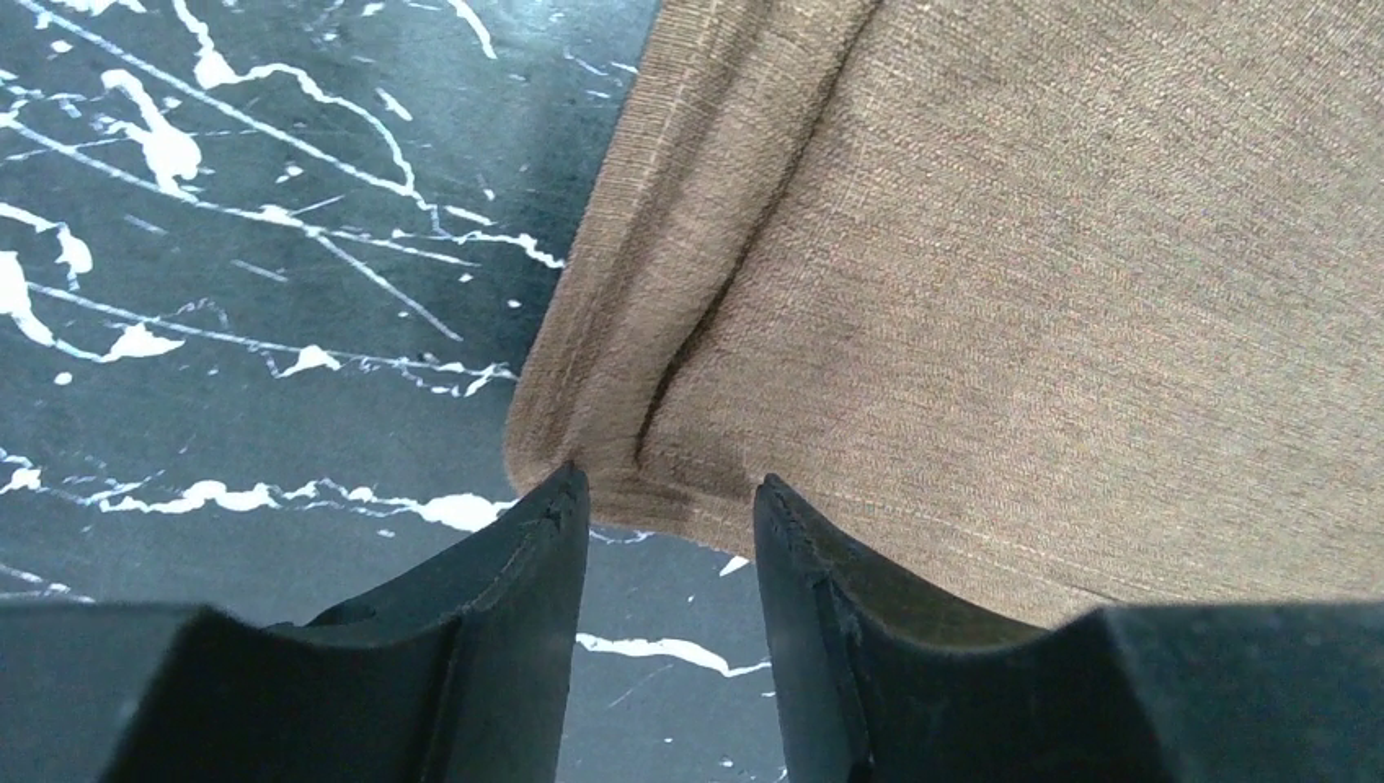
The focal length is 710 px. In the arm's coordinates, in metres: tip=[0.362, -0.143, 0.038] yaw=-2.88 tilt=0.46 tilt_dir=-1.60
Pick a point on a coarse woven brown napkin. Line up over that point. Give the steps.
Coarse woven brown napkin: pixel (973, 286)
Spot straight below the gripper: (658, 444)
Error right in the image: about 0.071 m
Error up in the image: about 0.036 m
Image right, in the arm's axes = (cos(yaw), sin(yaw)) = (cos(-2.88), sin(-2.88)) = (-0.966, -0.259)
Image up, in the arm's axes = (-sin(yaw), cos(yaw)) = (0.259, -0.966)
Move = error right * image right + error up * image up = 0.071 * (-0.966, -0.259) + 0.036 * (0.259, -0.966) = (-0.059, -0.053) m
Target = tip + move = (0.362, -0.143) + (-0.059, -0.053) = (0.303, -0.196) m
Distance to move = sqrt((-0.059)^2 + (-0.053)^2) = 0.079 m
Lined up before the move (within 0.02 m)? 0.079 >= 0.02, so no
